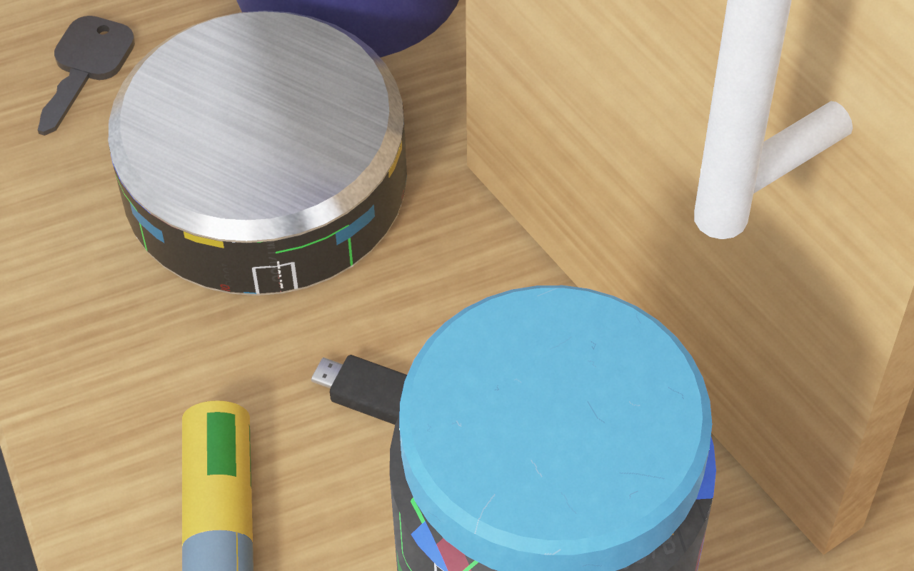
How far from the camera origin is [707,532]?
0.51m

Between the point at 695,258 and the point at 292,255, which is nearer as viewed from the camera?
the point at 695,258

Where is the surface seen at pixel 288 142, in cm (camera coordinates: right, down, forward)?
(-4.8, -4.0, 53.9)

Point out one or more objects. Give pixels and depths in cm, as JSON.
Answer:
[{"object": "jar", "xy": [552, 440], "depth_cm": 36.1}, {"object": "battery", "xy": [216, 488], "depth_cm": 49.6}]

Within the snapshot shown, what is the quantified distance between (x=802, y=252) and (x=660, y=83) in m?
0.05

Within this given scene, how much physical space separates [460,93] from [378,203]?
68 mm

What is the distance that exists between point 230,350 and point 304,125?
0.220 feet

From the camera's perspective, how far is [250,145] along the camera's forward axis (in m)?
0.54

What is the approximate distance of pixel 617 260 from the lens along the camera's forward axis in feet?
1.70

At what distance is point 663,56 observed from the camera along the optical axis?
1.436ft

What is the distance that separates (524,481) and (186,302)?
0.22 m

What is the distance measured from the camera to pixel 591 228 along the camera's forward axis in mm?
520

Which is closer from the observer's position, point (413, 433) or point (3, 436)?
point (413, 433)

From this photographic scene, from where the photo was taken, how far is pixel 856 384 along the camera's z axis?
43.9 centimetres

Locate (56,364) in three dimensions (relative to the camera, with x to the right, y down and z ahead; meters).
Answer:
(-0.113, 0.022, 0.540)

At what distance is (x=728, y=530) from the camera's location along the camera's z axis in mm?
508

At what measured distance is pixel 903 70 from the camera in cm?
36.2

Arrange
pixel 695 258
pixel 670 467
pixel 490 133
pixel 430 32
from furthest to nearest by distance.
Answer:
pixel 430 32 → pixel 490 133 → pixel 695 258 → pixel 670 467
